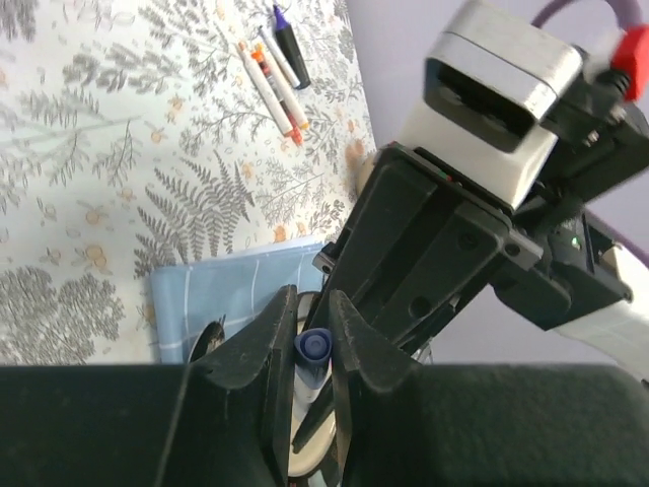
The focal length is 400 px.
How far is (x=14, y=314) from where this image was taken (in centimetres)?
22.3

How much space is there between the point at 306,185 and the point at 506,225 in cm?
36.9

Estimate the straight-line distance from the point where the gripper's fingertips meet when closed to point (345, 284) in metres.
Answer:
0.023

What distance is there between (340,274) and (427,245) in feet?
0.125

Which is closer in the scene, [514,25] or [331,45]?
[514,25]

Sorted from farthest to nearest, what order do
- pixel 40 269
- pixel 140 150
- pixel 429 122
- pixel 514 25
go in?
pixel 140 150 > pixel 40 269 > pixel 429 122 > pixel 514 25

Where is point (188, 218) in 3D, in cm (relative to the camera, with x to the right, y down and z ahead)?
(-10.8, -2.4, 33.4)

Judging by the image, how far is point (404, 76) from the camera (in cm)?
68.4

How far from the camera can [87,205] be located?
0.864 feet

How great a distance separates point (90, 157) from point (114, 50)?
0.287ft

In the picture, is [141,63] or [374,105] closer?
[141,63]

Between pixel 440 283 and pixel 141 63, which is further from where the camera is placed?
pixel 141 63

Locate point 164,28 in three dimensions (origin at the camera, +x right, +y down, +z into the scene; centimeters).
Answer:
(-12.8, -18.4, 33.2)

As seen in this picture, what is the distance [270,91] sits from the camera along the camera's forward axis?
446 mm

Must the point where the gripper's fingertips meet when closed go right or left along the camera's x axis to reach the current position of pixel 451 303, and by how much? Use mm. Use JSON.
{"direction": "right", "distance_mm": 58}

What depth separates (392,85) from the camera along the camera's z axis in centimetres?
69.7

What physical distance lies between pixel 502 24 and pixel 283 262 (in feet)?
1.114

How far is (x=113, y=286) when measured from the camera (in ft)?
0.896

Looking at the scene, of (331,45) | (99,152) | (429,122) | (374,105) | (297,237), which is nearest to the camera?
(429,122)

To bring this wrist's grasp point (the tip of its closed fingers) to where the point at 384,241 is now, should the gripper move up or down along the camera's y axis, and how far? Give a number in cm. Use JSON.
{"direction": "up", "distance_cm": 2.0}

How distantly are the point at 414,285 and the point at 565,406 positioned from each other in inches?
4.97

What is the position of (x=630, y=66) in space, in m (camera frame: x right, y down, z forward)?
(0.121, -0.070, 0.152)

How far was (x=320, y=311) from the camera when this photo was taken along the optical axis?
0.177 metres

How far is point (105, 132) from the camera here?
0.280 meters

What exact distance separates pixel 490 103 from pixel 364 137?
0.557 m

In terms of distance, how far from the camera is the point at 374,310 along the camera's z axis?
167 millimetres

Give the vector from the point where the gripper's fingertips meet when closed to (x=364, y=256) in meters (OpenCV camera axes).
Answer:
(0.021, -0.014, 0.012)
